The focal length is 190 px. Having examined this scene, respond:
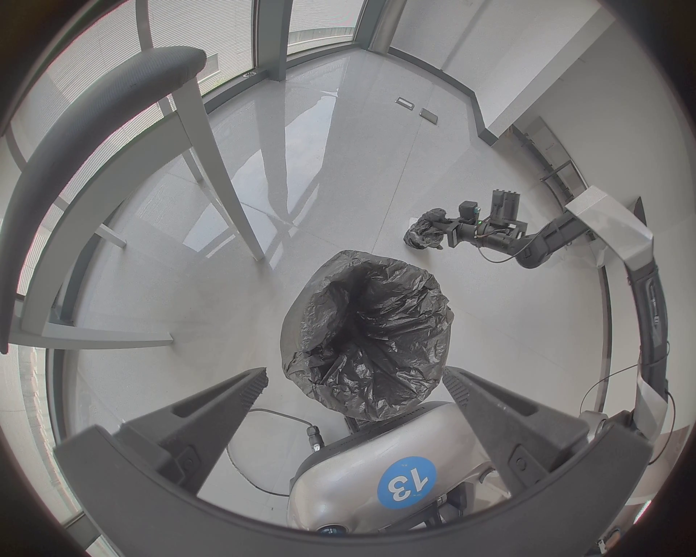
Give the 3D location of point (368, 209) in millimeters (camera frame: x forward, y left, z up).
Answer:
(579, -68, 225)

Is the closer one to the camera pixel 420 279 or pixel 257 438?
pixel 420 279

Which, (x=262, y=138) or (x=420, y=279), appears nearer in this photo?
(x=420, y=279)

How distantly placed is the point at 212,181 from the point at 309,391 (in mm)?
286

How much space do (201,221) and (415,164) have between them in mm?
826

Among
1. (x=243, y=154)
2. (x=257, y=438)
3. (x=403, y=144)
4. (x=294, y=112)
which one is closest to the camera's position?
(x=257, y=438)

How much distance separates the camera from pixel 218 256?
0.436 metres

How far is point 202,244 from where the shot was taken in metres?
0.431

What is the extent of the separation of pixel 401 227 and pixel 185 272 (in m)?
0.655

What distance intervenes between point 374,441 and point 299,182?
2.190ft

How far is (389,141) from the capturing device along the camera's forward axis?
69.9cm

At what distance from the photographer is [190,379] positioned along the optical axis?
0.347 metres

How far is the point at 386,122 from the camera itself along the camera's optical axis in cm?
74.2

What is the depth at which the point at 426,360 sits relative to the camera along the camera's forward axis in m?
0.256

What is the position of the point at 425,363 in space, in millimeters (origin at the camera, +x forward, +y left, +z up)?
(254, -116, -126)

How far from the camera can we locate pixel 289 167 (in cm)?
55.0

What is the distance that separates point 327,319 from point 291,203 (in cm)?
42.0

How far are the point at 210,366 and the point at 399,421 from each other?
0.438 meters

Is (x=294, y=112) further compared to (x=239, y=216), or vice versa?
(x=294, y=112)

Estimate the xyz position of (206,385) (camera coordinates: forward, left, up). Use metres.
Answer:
(0.359, 0.354, -0.264)

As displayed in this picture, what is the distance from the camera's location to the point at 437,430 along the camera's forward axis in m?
0.235

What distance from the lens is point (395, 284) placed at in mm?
269

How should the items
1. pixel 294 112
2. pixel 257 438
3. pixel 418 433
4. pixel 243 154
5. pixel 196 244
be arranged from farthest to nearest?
1. pixel 294 112
2. pixel 243 154
3. pixel 196 244
4. pixel 257 438
5. pixel 418 433
